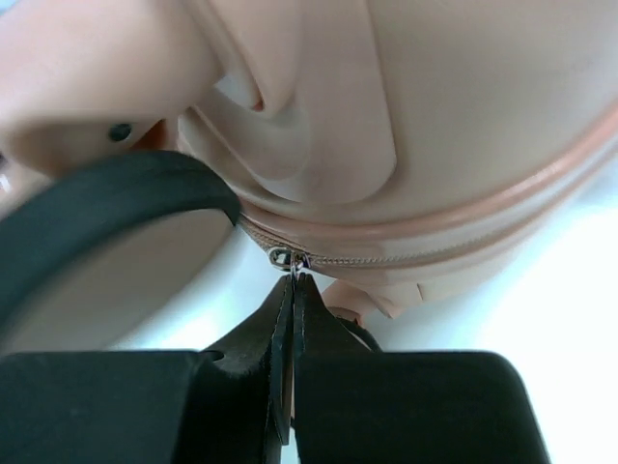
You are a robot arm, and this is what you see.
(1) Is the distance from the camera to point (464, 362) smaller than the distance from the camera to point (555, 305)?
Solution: Yes.
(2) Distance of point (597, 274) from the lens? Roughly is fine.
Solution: Along the camera's viewing axis, point (597, 274) is 8 in out.
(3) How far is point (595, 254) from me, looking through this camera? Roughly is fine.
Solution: The estimated depth of point (595, 254) from the camera is 8 in.
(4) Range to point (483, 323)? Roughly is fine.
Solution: From where the picture was taken, point (483, 323) is about 8 in away.
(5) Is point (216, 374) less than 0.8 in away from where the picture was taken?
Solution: No.
